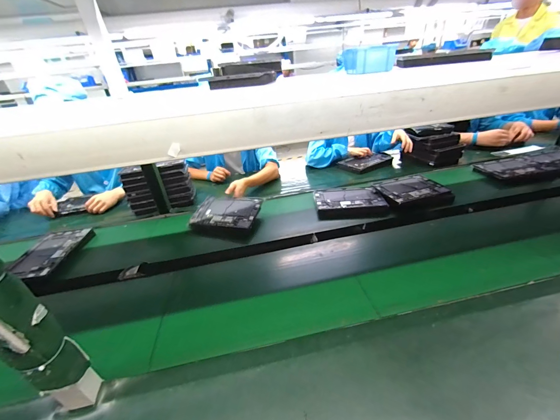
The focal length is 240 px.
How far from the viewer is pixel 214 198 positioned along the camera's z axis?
101.8 cm

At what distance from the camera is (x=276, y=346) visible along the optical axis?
1.656 ft

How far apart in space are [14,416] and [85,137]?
0.54m

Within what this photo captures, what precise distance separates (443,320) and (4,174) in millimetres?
746

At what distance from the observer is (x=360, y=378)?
1.471ft

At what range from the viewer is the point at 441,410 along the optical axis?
16.04 inches

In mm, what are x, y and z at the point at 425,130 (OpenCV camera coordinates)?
(689, -376, 1156)

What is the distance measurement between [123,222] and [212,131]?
92.3 centimetres

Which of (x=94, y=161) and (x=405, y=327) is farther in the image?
(x=405, y=327)

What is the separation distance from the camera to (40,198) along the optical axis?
107.9 centimetres

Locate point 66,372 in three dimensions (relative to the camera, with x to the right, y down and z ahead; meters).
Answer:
(-0.337, 0.255, 0.385)

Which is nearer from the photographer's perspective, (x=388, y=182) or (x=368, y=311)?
(x=368, y=311)

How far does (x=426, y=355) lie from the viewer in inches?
18.67

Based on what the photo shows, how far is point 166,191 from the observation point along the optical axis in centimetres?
101.3

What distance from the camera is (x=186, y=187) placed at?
41.70 inches

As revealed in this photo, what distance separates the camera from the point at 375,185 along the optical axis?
3.278ft

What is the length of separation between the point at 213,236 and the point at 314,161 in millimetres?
693

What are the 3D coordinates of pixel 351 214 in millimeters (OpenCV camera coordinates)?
(260, 17, 886)

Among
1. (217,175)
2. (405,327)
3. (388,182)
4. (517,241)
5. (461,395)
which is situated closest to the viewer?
(461,395)

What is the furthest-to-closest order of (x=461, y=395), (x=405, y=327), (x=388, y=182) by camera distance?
(x=388, y=182) → (x=405, y=327) → (x=461, y=395)

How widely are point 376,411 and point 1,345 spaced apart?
55.2 cm

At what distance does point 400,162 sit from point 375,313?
1037 mm

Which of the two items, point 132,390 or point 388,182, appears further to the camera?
point 388,182
